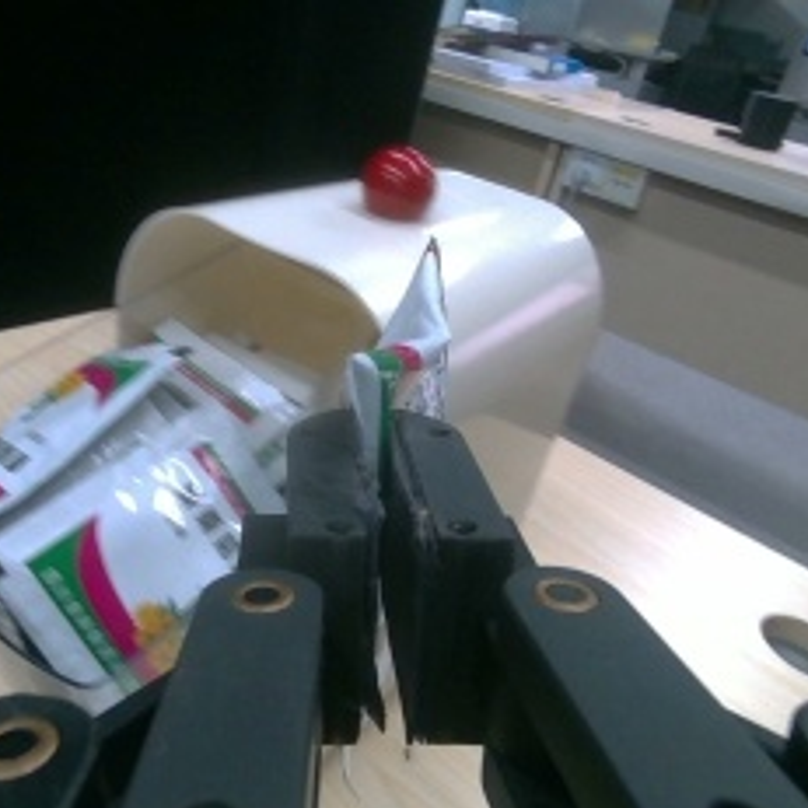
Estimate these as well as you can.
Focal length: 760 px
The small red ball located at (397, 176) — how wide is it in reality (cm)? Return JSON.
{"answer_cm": 2.3}
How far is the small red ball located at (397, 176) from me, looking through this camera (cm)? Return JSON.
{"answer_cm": 25.1}
